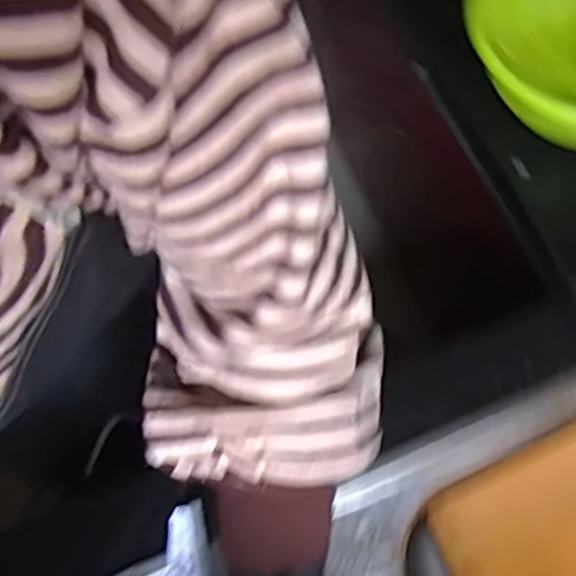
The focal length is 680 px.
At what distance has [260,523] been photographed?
1.333 feet

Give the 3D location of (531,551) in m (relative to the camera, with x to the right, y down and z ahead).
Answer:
(0.219, 0.236, 0.595)

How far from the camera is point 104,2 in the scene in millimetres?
188

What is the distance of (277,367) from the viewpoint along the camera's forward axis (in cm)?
35.3

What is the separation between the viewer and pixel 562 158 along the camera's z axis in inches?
25.84

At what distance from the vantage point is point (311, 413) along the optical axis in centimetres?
35.3

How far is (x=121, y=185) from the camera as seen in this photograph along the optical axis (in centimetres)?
24.6

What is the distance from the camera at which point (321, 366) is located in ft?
1.156

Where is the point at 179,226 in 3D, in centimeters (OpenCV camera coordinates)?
(-4.2, -2.5, 28.2)

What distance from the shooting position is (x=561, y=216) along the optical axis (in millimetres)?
649

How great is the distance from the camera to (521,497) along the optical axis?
61.2 cm

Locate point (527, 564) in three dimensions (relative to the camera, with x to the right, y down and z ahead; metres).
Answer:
(0.214, 0.246, 0.594)

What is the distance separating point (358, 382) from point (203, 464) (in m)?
0.089

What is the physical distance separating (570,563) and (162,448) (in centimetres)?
40.2

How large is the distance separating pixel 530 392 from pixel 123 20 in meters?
0.480

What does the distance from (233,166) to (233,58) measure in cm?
4.4

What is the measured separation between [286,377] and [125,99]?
0.609 feet
